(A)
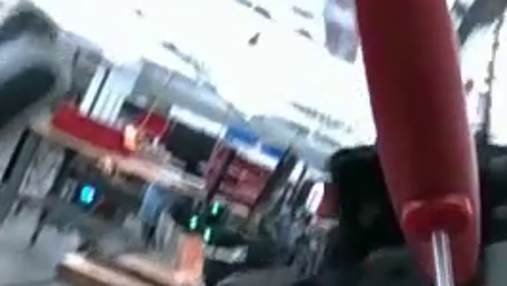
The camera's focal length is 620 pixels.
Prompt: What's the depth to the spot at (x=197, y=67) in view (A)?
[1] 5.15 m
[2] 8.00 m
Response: 1

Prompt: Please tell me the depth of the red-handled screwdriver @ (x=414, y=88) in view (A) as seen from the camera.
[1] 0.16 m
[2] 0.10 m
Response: 2

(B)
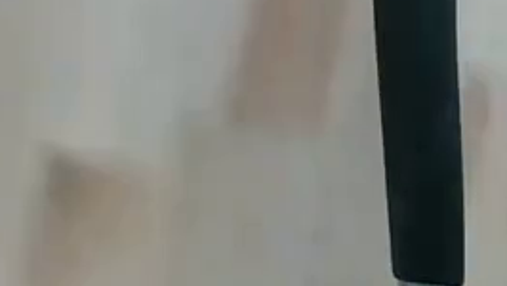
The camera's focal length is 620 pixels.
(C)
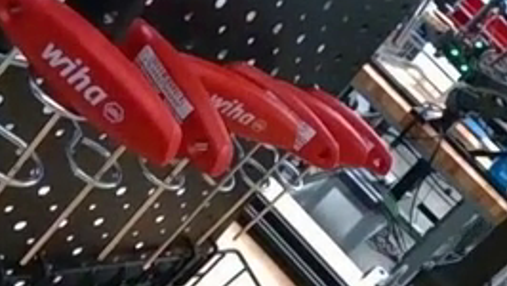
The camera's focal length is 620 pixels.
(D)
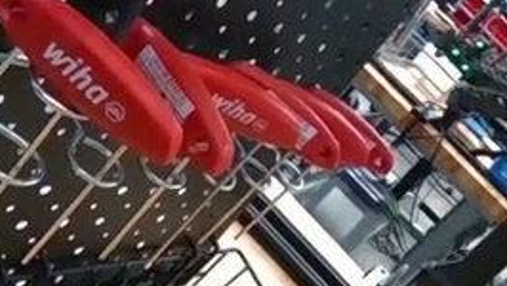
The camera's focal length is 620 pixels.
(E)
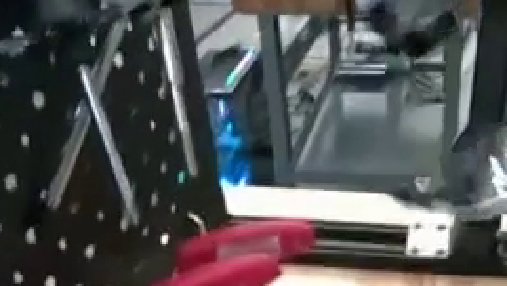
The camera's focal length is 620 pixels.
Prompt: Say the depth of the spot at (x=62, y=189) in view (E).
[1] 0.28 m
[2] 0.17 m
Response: 1

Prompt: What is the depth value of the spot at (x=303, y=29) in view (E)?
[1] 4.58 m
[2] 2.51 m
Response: 2

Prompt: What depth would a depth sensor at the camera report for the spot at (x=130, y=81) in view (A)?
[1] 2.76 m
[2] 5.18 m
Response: 2

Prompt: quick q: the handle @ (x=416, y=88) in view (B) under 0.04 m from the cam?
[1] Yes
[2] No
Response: 2

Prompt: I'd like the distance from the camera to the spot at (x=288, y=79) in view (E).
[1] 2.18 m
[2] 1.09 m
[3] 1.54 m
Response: 1

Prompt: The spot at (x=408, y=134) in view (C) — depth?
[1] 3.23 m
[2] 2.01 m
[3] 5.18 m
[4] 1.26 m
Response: 2

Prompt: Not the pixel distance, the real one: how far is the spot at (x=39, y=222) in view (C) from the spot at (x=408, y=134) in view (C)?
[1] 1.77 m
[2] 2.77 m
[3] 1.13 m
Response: 1

